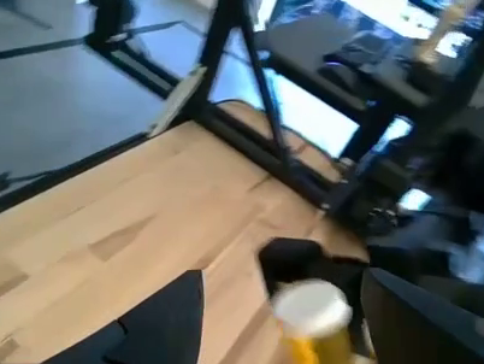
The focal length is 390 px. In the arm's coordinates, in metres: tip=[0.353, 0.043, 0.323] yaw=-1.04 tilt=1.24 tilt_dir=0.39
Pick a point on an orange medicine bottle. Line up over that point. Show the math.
Orange medicine bottle: at (312, 309)
Where the gripper would land: below the picture
Error right in the picture ≈ 0.027 m
Error up in the picture ≈ 0.020 m
Picture right, in the arm's axes = (cos(yaw), sin(yaw)) = (cos(-1.04), sin(-1.04)) = (0.506, -0.862)
Picture up, in the arm's axes = (-sin(yaw), cos(yaw)) = (0.862, 0.506)
Move = error right * picture right + error up * picture up = 0.027 * (0.506, -0.862) + 0.020 * (0.862, 0.506) = (0.031, -0.013) m
Target = tip + move = (0.353, 0.043) + (0.031, -0.013) = (0.384, 0.030) m
Distance to move = sqrt(0.031^2 + (-0.013)^2) = 0.034 m
Lined up already (within 0.02 m)? 0.034 >= 0.02, so no
